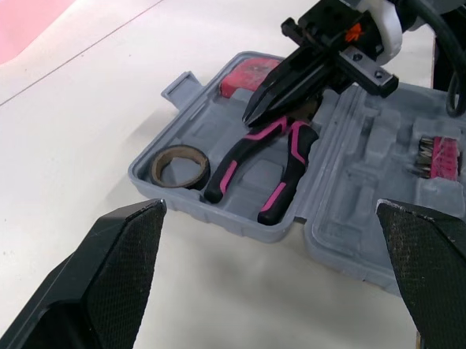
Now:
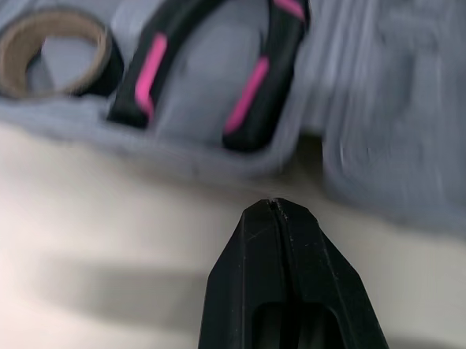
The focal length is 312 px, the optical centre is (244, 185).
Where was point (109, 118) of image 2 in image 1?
[202, 201]
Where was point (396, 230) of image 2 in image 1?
[340, 274]
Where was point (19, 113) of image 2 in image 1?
[161, 193]
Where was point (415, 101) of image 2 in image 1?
[359, 210]
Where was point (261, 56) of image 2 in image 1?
[281, 179]
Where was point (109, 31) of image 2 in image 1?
[207, 159]
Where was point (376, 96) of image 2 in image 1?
[337, 206]
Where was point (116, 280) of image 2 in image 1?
[195, 278]
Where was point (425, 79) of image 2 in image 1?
[367, 200]
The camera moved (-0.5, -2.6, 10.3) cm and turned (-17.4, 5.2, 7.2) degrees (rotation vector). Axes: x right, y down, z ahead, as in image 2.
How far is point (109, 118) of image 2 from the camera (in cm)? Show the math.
Match in image 1: (202, 201)
Lens distortion: small
With the camera's turn undone = (202, 201) rotated by (17.4, -5.2, -7.2) degrees = (167, 112)
Shift in x = 167 − 109 = 58 px
Pixels from centre = 167 − 244 = -77 px
Depth = (focal length × move right − pixels from centre × move ahead) ÷ shift = (312 × (-0.5) − (-77) × 10.3) ÷ 58 = (-156 − (-793.1)) ÷ 58 = 637.1 ÷ 58 = 11.0 cm
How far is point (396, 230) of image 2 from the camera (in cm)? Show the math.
Match in image 1: (340, 274)
Lens distortion: small
With the camera's turn undone = (340, 274) rotated by (17.4, -5.2, -7.2) degrees = (311, 166)
Shift in x = 311 − 396 = -85 px
Pixels from centre = 311 − 244 = 67 px
Depth = (focal length × move right − pixels from centre × move ahead) ÷ shift = (312 × (-0.5) − 67 × 10.3) ÷ (-85) = (-156 − 690.1) ÷ (-85) = -846.1 ÷ (-85) = 10.0 cm
